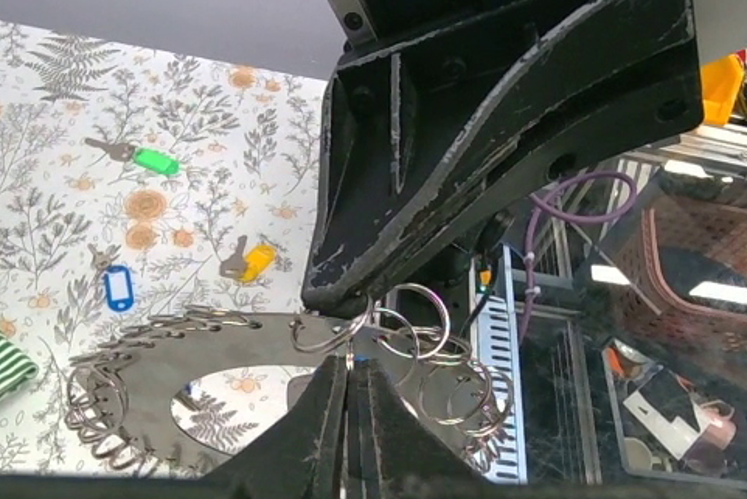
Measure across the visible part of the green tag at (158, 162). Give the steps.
True span ≈ 5.0 cm
Opposite edges: (133, 154), (178, 169)
Apparent span = √((178 − 133)² + (169 − 154)²) = 47 px
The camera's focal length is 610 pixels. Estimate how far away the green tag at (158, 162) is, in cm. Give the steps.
Depth = focal length × true span / apparent span = 610 × 5.0 / 47 = 64.9 cm
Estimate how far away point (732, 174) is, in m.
0.80
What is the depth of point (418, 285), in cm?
56.0
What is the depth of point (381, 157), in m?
0.18
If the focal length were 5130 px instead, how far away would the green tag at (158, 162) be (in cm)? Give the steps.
Depth = focal length × true span / apparent span = 5130 × 5.0 / 47 = 545.7 cm
